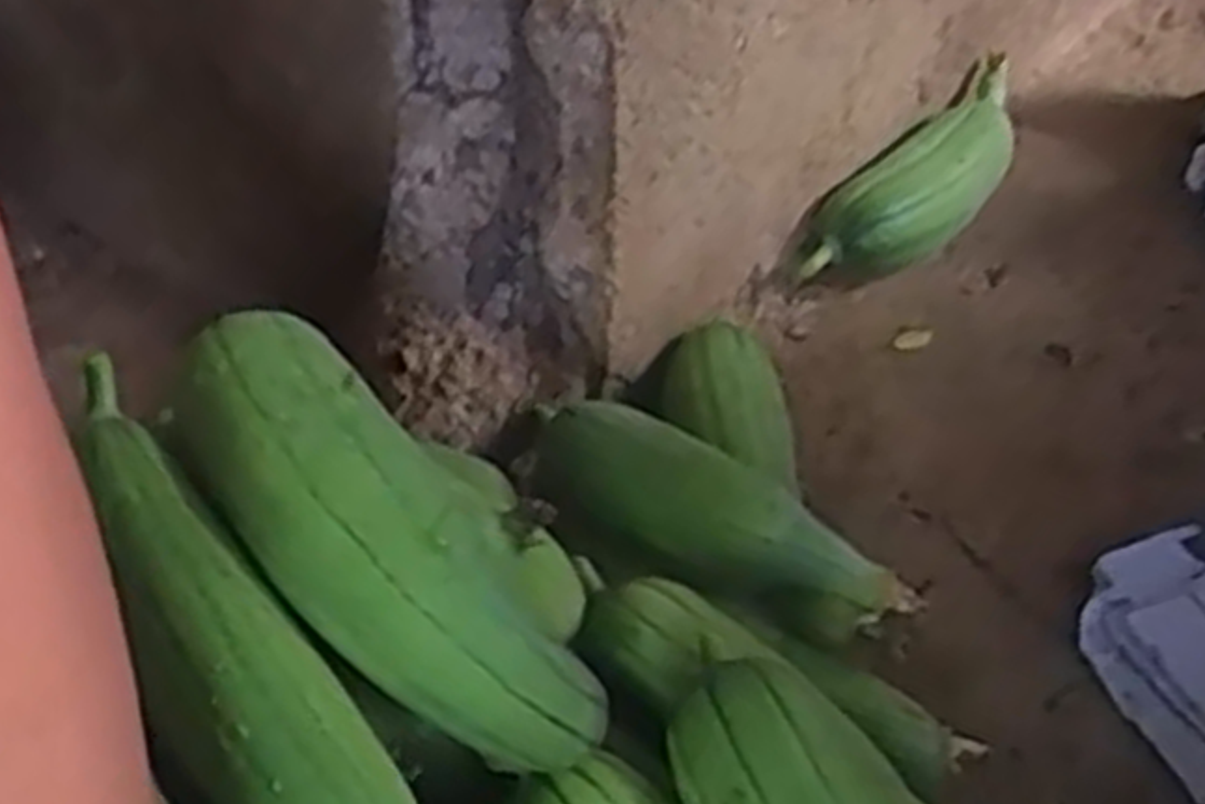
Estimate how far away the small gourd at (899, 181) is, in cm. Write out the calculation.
Edge pixels: (792, 282), (1007, 94)
True size ~ 16.4 cm
Size in the image = sqrt((1007 - 792)**2 + (282 - 94)**2) = 286 px
Focal length ~ 1440 px
Depth = focal length * true size / size in the image = 1440 * 16.4 / 286 = 82.6 cm
